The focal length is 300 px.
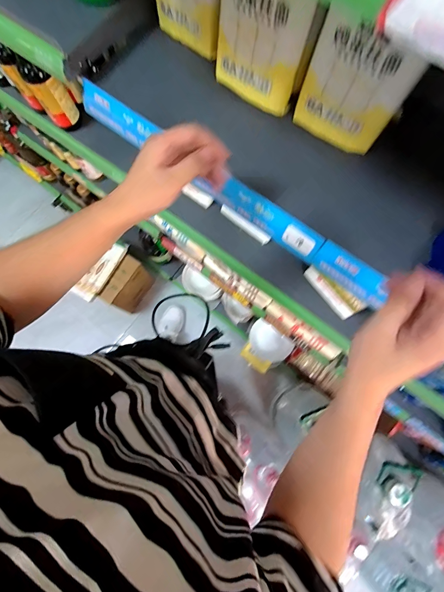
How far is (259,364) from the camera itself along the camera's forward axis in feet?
3.977

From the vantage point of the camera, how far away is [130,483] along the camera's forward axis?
23.0 cm

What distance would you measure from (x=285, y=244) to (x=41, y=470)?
0.366 meters

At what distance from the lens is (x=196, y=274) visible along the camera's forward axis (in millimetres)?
1285

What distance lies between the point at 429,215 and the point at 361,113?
7.74 inches

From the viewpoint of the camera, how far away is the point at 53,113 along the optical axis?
0.714 meters

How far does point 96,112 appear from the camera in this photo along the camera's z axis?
1.579ft

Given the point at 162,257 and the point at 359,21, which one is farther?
the point at 162,257

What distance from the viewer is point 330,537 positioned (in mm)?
308

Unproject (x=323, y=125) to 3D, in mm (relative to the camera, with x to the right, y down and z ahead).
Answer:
(143, -239, 428)

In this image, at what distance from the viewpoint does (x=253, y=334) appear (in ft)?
3.976

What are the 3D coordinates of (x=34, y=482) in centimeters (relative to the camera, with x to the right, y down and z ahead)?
(-11.1, 11.0, 18.0)

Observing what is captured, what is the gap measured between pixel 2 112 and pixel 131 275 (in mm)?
708

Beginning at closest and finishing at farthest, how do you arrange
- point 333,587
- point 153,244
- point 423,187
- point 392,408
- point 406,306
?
point 406,306 → point 333,587 → point 423,187 → point 392,408 → point 153,244

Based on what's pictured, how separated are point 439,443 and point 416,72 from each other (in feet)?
3.073

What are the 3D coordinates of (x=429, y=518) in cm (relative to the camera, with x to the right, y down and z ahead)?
(61.9, 66.4, 90.9)

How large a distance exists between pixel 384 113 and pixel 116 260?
105.3cm

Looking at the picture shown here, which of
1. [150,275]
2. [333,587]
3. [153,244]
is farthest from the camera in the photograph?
[150,275]

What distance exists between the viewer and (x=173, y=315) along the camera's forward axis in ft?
4.522

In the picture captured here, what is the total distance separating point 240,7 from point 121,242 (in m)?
0.983

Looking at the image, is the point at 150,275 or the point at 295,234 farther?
the point at 150,275

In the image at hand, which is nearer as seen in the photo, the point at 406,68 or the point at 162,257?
the point at 406,68

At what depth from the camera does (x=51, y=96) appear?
0.672m
